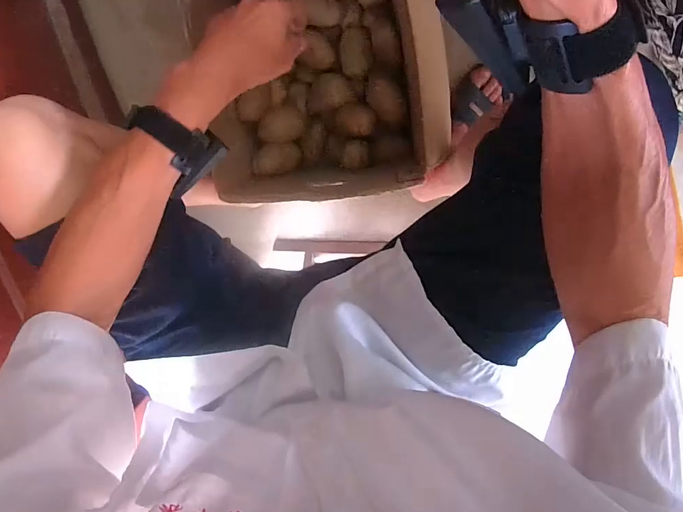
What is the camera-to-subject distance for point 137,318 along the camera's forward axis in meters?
0.378

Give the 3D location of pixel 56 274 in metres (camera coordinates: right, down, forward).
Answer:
(-0.214, 0.020, 0.270)

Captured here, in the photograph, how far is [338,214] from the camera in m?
0.763

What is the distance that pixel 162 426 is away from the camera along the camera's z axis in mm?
299

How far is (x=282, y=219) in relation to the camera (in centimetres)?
77.4

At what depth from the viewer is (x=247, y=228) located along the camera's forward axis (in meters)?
0.767

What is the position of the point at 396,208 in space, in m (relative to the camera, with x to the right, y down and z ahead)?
(0.100, -0.084, 0.758)

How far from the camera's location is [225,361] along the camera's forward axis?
381 mm

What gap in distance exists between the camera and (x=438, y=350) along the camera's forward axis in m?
0.399

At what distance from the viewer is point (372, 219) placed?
2.497 feet

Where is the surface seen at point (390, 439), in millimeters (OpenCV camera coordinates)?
(38, 125, 270)

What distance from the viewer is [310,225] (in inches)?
30.42
